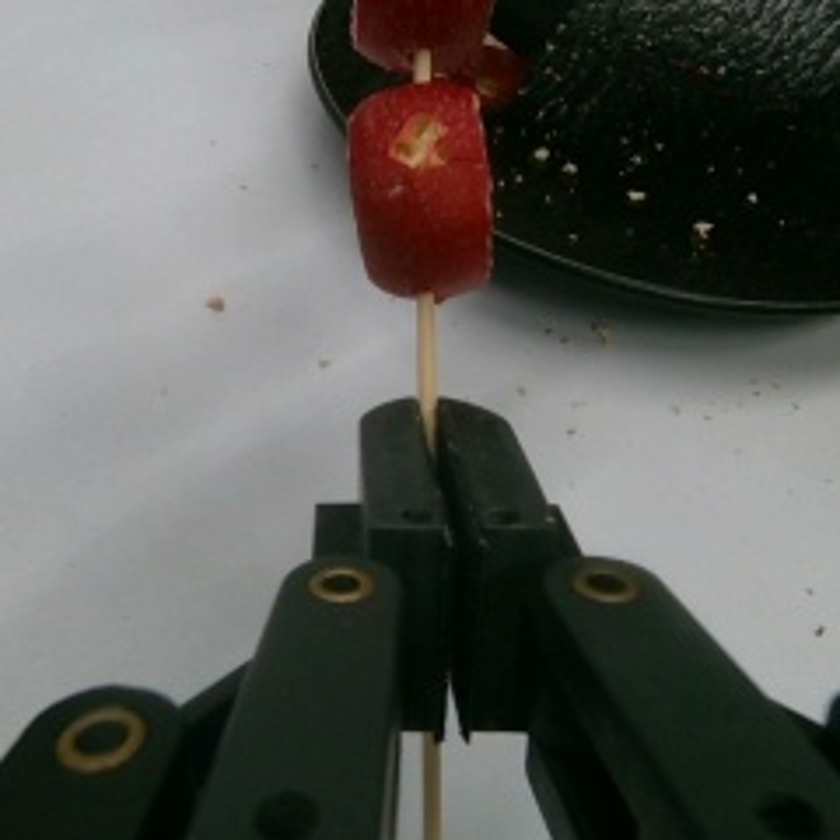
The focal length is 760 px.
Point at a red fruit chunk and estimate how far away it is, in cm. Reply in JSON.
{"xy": [418, 159], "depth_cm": 8.4}
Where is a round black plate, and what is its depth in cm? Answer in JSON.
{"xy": [750, 162], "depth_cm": 22.9}
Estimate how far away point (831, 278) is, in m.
0.183
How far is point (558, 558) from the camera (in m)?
0.076
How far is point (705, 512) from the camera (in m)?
0.163
